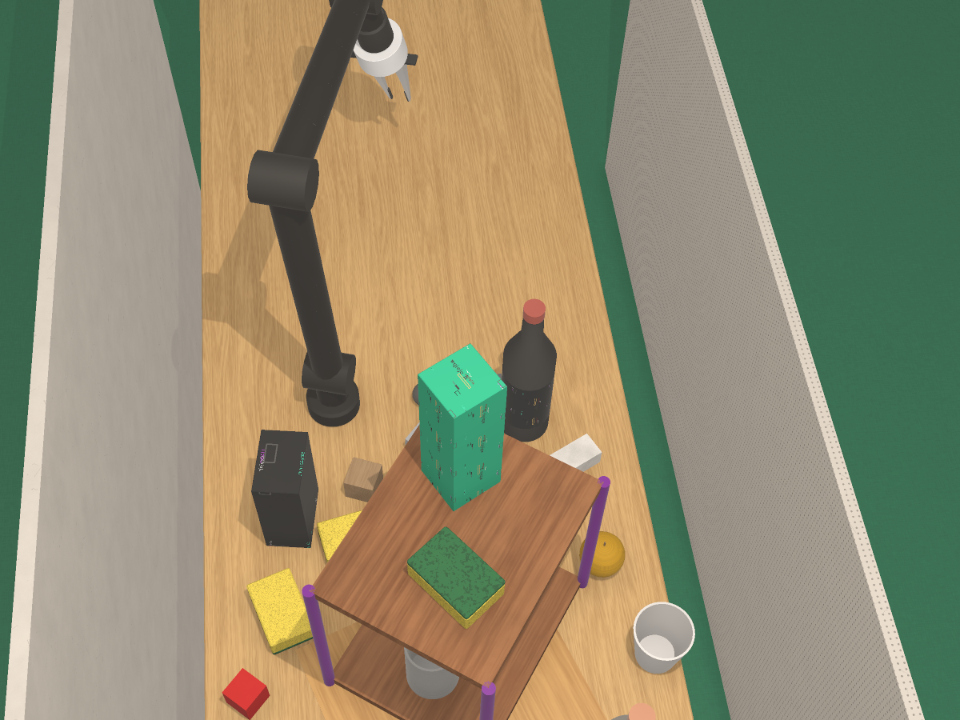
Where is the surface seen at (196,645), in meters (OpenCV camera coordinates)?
(-0.543, 0.546, 2.480)

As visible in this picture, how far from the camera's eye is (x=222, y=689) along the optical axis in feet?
5.756

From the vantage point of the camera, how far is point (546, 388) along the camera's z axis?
1859 millimetres

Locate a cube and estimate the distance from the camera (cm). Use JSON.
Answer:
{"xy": [246, 694], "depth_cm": 170.9}

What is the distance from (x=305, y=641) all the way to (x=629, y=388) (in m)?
1.347

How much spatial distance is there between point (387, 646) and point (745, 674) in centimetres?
91.0

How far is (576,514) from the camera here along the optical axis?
5.118 ft

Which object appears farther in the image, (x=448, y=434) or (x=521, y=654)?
(x=521, y=654)

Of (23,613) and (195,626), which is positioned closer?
(23,613)

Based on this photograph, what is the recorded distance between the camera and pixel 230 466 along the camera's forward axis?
76.31 inches

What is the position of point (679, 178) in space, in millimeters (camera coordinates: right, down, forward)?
(395, -360, 2561)

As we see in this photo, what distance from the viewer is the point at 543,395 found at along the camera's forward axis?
1.870 metres

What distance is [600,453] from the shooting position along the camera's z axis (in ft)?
6.327

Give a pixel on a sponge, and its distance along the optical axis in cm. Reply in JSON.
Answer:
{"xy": [281, 610], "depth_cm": 177.9}

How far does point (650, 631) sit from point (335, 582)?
1.678ft

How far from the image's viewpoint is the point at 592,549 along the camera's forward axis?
173.2 cm

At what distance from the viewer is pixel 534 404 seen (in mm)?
1879

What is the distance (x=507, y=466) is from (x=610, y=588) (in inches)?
13.86
